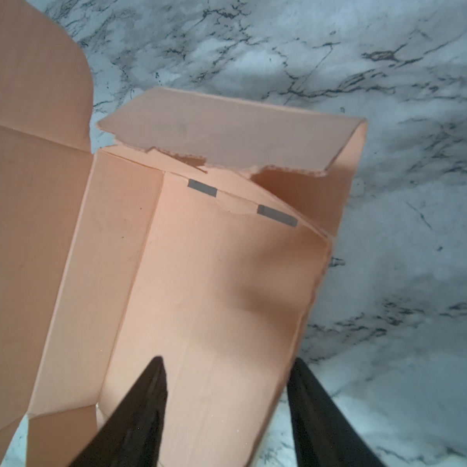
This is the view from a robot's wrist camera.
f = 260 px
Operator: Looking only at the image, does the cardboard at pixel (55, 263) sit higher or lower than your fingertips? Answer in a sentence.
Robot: The cardboard at pixel (55, 263) is higher in the image.
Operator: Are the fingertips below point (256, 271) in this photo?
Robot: Yes.
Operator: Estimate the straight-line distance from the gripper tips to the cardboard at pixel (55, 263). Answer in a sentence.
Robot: From the fingertips, the distance to the cardboard at pixel (55, 263) comes to 9.4cm.
